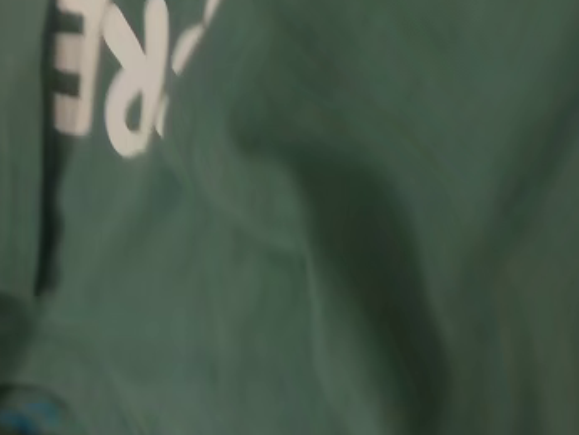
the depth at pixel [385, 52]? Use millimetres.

255 mm

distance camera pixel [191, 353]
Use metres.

0.306 m

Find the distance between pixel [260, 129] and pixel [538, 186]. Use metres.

0.090 m

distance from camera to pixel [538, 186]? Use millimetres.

216 mm

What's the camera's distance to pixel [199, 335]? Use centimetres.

30.4 cm

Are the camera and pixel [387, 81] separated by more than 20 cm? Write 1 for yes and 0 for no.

1

